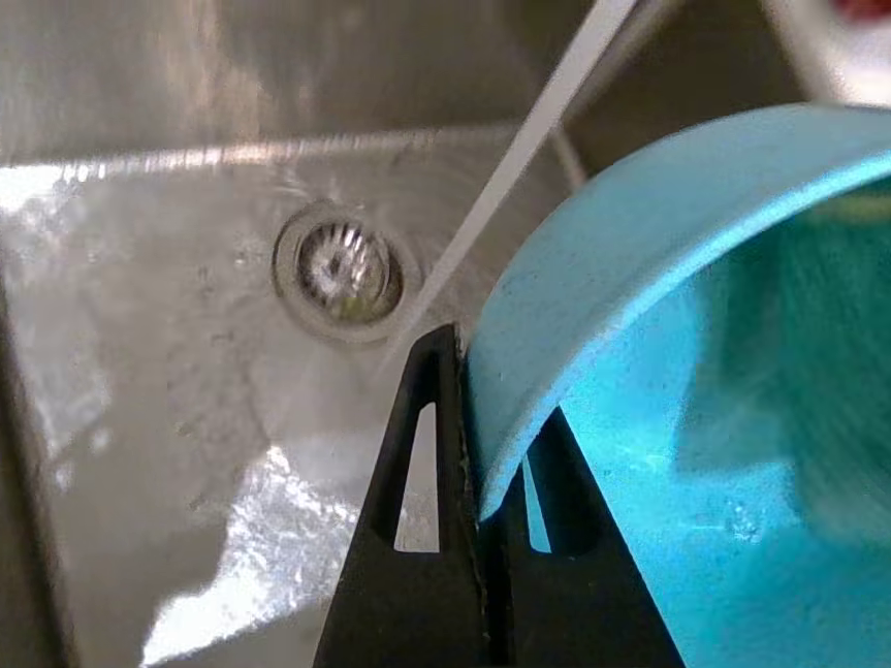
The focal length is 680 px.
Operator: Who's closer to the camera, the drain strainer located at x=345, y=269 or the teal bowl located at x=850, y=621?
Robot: the teal bowl
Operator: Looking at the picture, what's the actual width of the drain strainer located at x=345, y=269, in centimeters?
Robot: 10.2 cm
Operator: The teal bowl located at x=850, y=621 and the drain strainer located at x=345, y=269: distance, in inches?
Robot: 16.0 in
